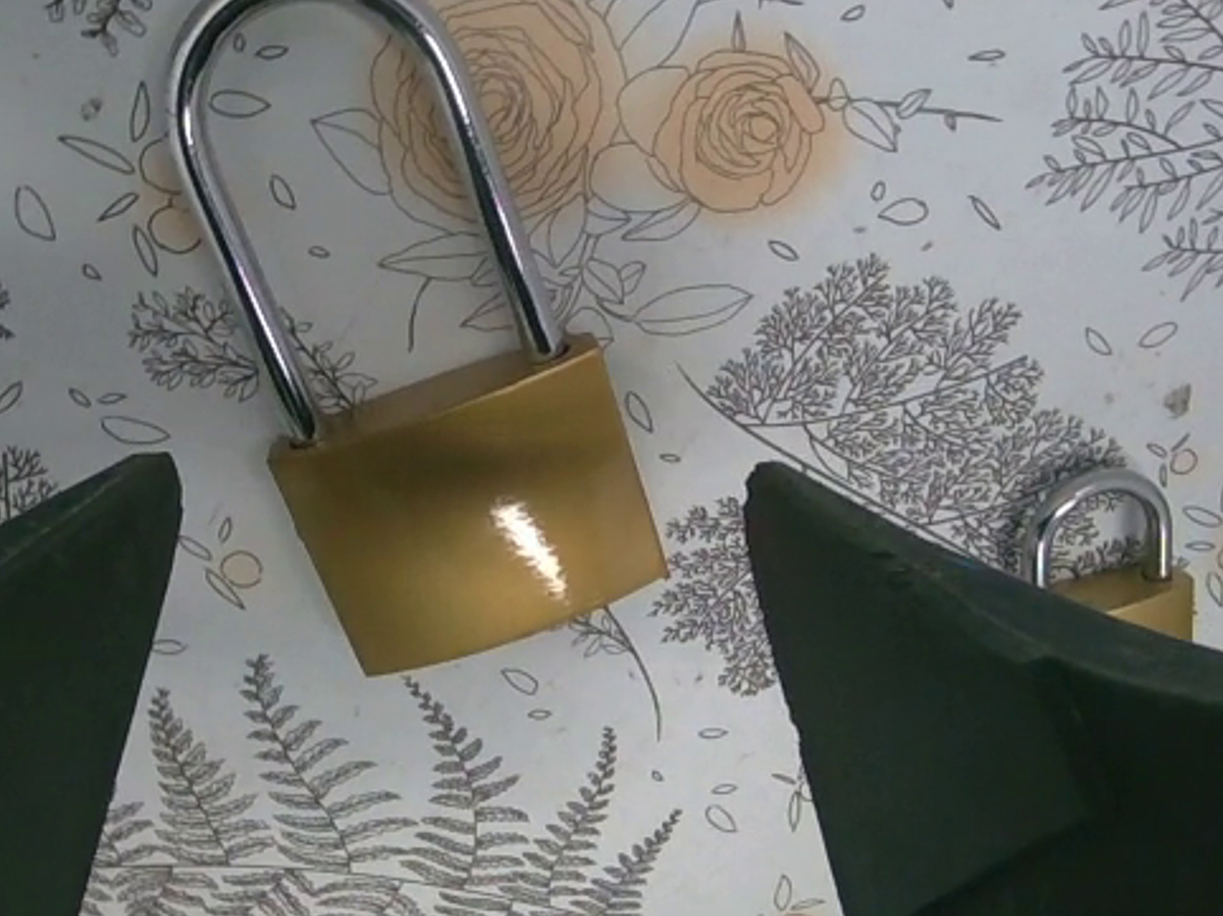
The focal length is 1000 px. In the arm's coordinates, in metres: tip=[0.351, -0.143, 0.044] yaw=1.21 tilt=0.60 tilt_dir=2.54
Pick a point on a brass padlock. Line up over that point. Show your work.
Brass padlock: at (473, 513)
Where the gripper would land: (450, 462)
Error right in the image ≈ 0.003 m
Error up in the image ≈ -0.008 m
Image right, in the arm's axes = (cos(yaw), sin(yaw)) = (cos(1.21), sin(1.21)) = (0.353, 0.936)
Image up, in the arm's axes = (-sin(yaw), cos(yaw)) = (-0.936, 0.353)
Move = error right × image right + error up × image up = 0.003 × (0.353, 0.936) + (-0.008) × (-0.936, 0.353) = (0.009, 0.000) m
Target = tip + move = (0.351, -0.143) + (0.009, 0.000) = (0.360, -0.143) m
Distance to move = √(0.009² + 0.000²) = 0.009 m
Lined up before moving (within 0.02 m)? 0.009 < 0.02, so yes
